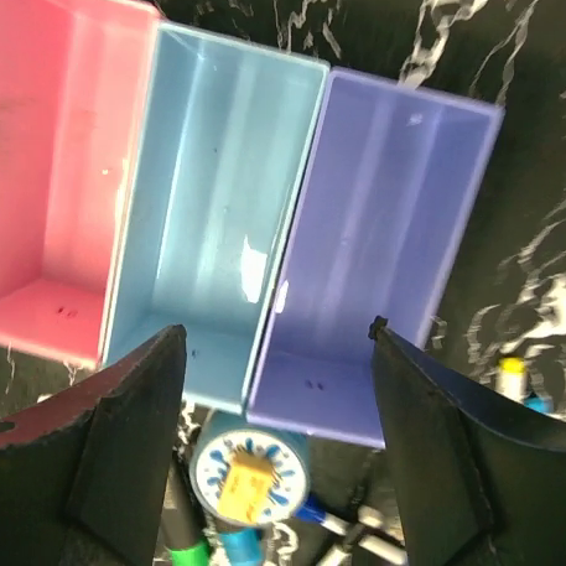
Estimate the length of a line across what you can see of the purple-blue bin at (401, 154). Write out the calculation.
Actual span ≈ 16.7 cm
Edge pixels: (329, 438), (417, 88)
Apparent span = √((417 - 329)² + (438 - 88)²) = 361 px
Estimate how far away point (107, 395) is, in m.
0.092
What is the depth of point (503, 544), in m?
0.065
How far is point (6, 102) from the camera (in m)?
0.226
